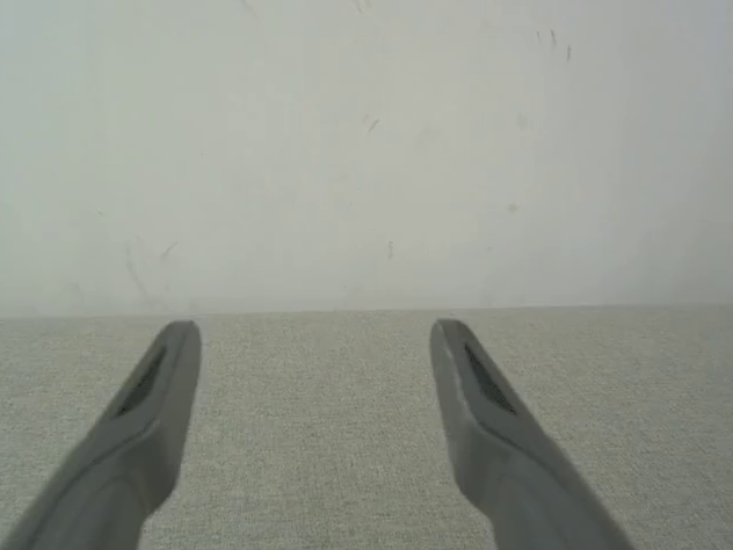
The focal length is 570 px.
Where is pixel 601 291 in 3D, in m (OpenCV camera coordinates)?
(0.269, 0.020, 0.665)

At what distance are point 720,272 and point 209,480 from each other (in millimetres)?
648

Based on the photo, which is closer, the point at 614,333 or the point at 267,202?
the point at 614,333

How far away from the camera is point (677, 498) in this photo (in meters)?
0.270

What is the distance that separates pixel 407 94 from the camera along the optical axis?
53.2 cm

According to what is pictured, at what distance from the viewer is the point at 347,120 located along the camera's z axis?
533mm

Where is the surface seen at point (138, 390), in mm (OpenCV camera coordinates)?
(-35, 18, 85)

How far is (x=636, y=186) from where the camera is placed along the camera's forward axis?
0.610 meters

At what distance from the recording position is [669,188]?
2.028 feet

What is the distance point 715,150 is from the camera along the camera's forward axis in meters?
0.607

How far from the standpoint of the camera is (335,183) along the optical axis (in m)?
0.560

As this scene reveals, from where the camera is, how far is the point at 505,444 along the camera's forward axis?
7.8 centimetres

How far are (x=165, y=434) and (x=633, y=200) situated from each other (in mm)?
630

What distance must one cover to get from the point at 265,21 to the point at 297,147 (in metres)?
0.112

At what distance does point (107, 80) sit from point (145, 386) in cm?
48.2

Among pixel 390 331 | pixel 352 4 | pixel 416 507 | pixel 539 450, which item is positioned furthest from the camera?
pixel 352 4

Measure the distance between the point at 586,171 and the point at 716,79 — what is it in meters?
0.149

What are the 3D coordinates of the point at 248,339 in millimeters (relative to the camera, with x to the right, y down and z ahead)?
(-85, 46, 402)

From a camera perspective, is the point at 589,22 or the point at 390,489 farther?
the point at 589,22

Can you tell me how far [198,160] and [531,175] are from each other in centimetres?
32.9

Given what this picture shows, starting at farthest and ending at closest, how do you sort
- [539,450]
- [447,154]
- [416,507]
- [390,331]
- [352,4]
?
[447,154] → [352,4] → [390,331] → [416,507] → [539,450]

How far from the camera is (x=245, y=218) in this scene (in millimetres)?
561
